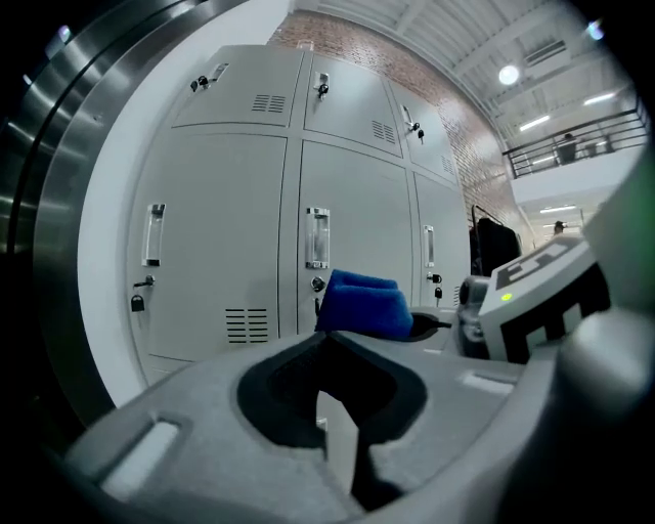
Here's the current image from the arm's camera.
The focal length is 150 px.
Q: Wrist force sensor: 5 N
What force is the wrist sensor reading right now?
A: The wrist force sensor reads 5 N.
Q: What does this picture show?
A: It shows a wide, fisheye view past a gripper toward a bank of grey metal lockers, with a folded blue cloth in front of them.
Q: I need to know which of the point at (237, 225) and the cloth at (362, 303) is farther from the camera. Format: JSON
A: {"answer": "point at (237, 225)"}
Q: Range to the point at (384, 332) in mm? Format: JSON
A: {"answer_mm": 114}
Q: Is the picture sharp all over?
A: No, the lockers look fairly clear, but parts of the gripper close to the camera are blurry.
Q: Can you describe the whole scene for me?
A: A fisheye camera looks over a grey gripper at a row of grey metal lockers with handles, vents and keys in their locks. A folded blue cloth sits in front of the lockers, and a brick wall rises behind them. At the upper right there is a white ceiling with lights and a railed upper level.
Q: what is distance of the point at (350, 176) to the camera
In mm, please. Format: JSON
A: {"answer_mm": 292}
